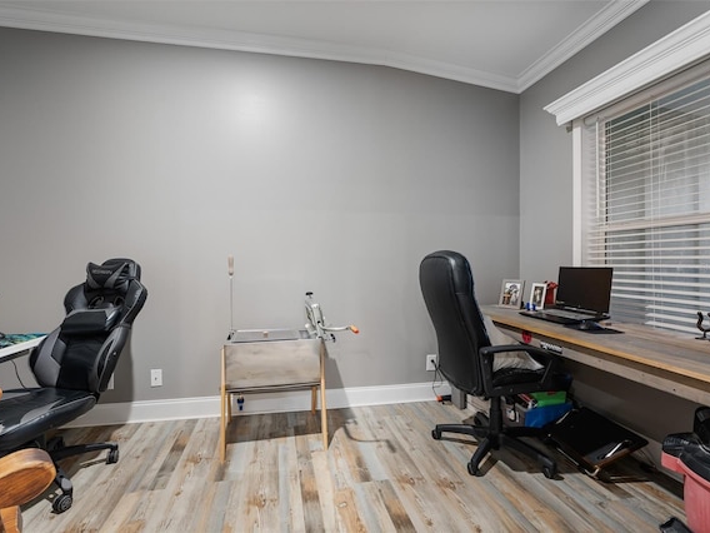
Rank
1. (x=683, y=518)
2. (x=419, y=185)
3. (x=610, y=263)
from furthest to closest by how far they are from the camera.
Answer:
(x=419, y=185), (x=610, y=263), (x=683, y=518)

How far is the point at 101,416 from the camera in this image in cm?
240

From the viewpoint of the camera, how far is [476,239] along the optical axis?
3044mm

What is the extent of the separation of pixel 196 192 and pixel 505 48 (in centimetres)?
254

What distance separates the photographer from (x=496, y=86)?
3084 mm

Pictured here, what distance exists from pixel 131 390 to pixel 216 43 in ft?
8.36

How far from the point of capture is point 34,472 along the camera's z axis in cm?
51

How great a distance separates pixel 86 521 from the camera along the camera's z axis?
60.2 inches

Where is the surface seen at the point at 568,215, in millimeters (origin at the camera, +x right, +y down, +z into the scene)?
(1564, -374, 2663)

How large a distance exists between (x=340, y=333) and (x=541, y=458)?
150 centimetres

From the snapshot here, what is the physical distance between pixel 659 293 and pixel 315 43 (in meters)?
2.80

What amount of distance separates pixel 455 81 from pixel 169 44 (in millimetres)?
2225

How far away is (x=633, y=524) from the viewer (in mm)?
1571

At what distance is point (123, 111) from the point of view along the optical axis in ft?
8.00

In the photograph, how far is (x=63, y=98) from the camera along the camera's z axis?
236 centimetres

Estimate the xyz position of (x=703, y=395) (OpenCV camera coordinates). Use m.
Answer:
(1.23, 0.46, 1.30)

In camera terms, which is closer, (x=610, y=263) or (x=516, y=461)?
(x=516, y=461)

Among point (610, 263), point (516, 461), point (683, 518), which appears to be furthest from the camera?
point (610, 263)

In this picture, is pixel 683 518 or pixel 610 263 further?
pixel 610 263

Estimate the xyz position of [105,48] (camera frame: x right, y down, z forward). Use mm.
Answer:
(-1736, -1516, 2415)

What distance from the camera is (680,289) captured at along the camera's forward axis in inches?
79.9

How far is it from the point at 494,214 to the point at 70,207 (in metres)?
3.22

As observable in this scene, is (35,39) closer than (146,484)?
No
